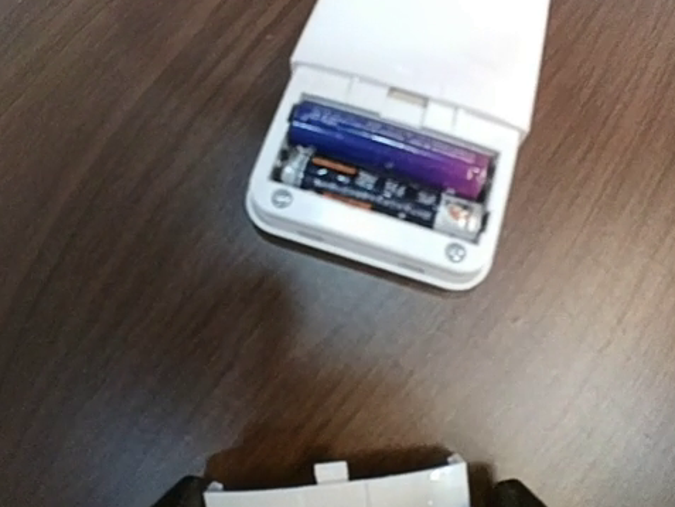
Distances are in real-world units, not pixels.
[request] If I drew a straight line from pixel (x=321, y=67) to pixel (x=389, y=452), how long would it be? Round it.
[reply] 3 inches.
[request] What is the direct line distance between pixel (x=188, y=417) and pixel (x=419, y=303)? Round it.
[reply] 2 inches.
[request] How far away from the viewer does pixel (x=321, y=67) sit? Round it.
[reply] 4 inches.
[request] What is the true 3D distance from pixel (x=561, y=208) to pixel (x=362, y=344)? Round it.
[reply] 2 inches.
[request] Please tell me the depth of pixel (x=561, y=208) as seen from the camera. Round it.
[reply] 4 inches.
